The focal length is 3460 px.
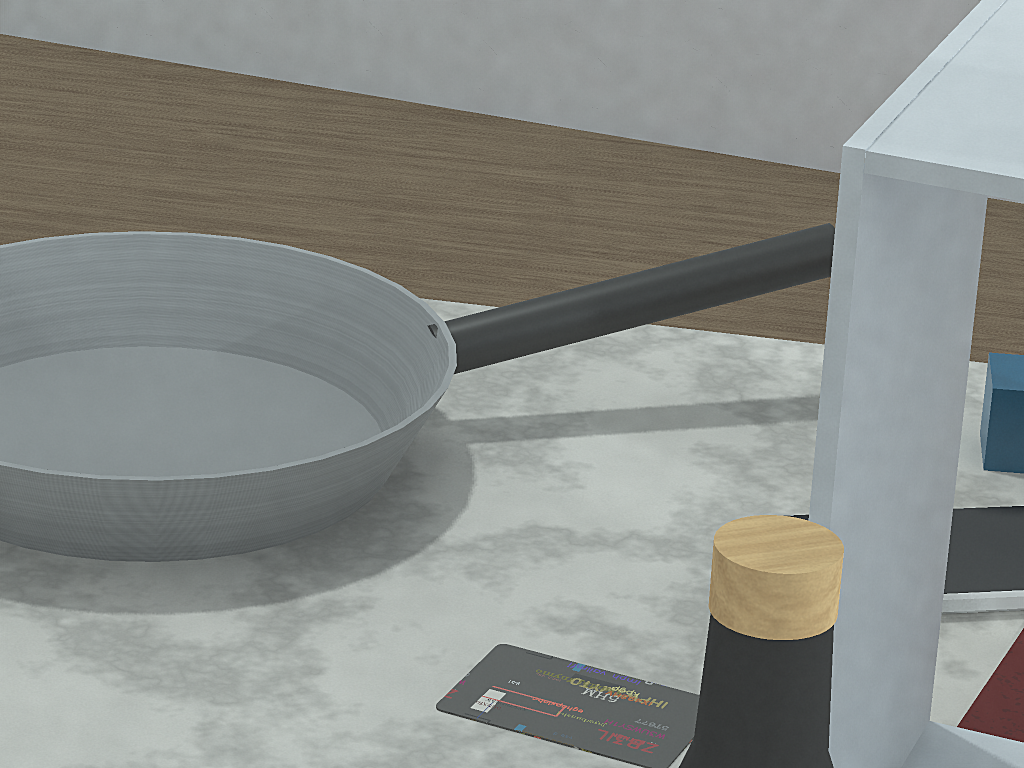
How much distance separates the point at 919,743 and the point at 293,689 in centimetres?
21.5

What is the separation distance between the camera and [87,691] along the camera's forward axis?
3.885 feet

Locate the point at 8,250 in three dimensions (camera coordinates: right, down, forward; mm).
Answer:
(-208, -55, 1428)

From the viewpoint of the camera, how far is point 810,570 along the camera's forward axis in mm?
783

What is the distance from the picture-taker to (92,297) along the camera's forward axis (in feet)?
4.73

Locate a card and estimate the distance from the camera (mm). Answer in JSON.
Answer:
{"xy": [576, 706], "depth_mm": 1189}

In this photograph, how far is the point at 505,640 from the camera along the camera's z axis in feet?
4.04

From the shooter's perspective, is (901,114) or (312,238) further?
(312,238)

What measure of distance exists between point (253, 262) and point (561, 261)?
2632 mm

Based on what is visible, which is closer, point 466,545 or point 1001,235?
point 466,545

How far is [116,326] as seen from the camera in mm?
1442

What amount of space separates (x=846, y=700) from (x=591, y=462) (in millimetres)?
333

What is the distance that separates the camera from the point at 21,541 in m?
1.28

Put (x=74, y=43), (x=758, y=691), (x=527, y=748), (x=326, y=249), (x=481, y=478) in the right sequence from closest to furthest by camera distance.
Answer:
(x=758, y=691), (x=527, y=748), (x=481, y=478), (x=326, y=249), (x=74, y=43)

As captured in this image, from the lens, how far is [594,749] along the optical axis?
3.814 feet

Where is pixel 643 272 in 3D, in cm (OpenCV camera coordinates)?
(5.3, -4.5, 139.5)

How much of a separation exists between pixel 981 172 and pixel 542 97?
3.57 metres

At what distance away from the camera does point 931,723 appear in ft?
3.87
